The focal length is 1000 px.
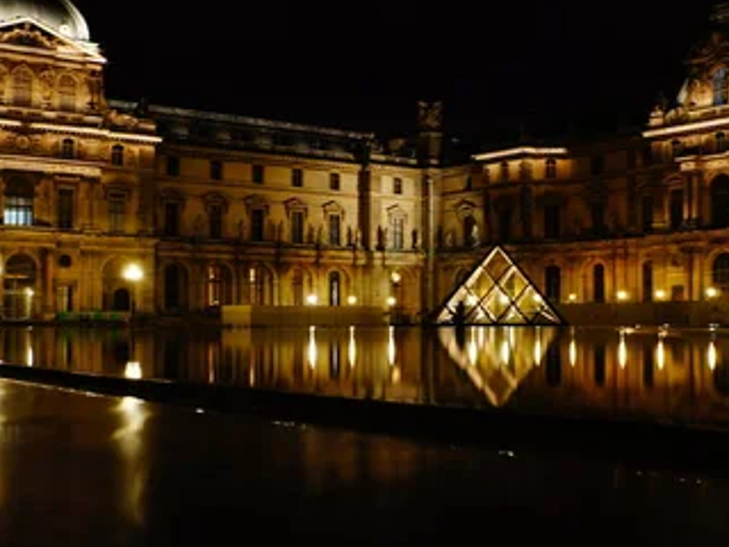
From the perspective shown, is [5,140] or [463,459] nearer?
[463,459]

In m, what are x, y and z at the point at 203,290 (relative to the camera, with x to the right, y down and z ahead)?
(-9.35, 1.00, 58.71)

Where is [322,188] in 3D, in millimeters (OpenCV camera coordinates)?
(-2653, -5414, 63470)

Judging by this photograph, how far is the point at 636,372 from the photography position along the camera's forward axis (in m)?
13.2

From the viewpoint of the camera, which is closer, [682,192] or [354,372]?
[354,372]

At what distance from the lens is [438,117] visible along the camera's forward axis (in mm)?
67619

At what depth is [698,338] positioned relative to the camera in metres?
26.2

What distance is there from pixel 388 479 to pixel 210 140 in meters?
56.1

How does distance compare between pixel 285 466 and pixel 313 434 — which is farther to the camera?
pixel 313 434

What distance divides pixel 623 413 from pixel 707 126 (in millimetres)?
46136

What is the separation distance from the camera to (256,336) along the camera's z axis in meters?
30.7

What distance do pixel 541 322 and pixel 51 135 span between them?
28.0m

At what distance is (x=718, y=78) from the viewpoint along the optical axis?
50.5 metres

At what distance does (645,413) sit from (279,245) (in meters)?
52.9

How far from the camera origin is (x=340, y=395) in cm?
924

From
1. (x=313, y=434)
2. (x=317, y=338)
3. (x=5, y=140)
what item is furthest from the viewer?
(x=5, y=140)

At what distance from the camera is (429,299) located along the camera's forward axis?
65434 mm

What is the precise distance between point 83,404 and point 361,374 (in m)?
4.08

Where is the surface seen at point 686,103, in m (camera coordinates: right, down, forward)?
(16.94, -8.92, 51.80)

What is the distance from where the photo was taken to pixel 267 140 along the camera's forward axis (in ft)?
209

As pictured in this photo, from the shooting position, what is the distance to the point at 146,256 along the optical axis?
54.2 m

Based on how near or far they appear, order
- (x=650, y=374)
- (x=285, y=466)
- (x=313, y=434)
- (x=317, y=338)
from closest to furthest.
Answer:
(x=285, y=466) < (x=313, y=434) < (x=650, y=374) < (x=317, y=338)

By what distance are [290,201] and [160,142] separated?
9.77 m
